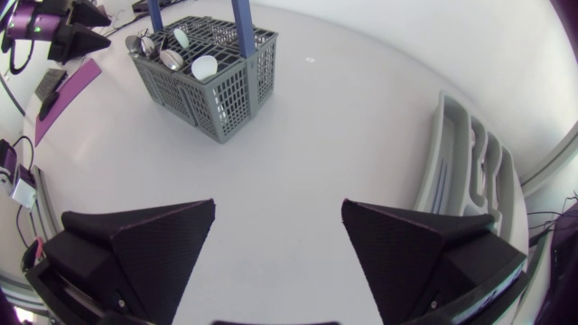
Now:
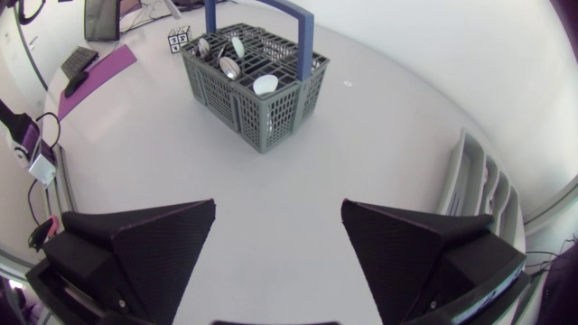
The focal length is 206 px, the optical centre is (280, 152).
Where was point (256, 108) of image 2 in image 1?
[203, 95]
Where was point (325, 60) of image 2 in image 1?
[273, 35]
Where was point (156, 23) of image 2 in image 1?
[120, 32]
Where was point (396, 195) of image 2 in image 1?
[374, 169]
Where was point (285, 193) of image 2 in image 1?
[249, 181]
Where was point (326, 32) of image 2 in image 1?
[284, 12]
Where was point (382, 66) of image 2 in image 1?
[348, 39]
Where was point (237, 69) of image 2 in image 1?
[179, 60]
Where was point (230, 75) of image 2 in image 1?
[173, 67]
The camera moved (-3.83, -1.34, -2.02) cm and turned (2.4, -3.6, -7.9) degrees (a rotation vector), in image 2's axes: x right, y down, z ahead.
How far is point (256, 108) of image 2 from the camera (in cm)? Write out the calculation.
Match in image 1: (203, 95)
Lens distortion: too large to triangulate
Depth ≈ 25.0 cm
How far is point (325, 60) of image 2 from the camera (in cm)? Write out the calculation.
Match in image 1: (273, 35)
Lens distortion: too large to triangulate
Depth ≈ 28.5 cm
